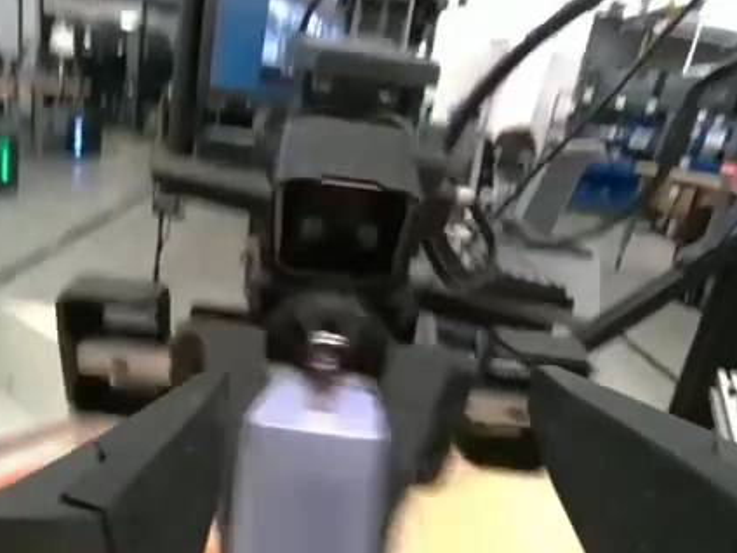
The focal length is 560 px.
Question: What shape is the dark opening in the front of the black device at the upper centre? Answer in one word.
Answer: Rectangular

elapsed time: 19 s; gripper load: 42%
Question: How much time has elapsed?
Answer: The elapsed time is 19 seconds.

Question: How far is pixel column 92, row 221 away from the spot at column 313, row 465? (Unit: cm) Answer in JSON.
Answer: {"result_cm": 436.3}

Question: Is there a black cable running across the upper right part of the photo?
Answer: Yes, a black cable runs across the upper right.

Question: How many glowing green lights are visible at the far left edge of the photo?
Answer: Just one

Question: depth of pixel column 92, row 221
(Unit: cm) Answer in JSON.
Answer: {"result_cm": 396.3}

Question: depth from camera for the spot at column 313, row 465
(Unit: cm) Answer in JSON.
Answer: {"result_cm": 11.0}

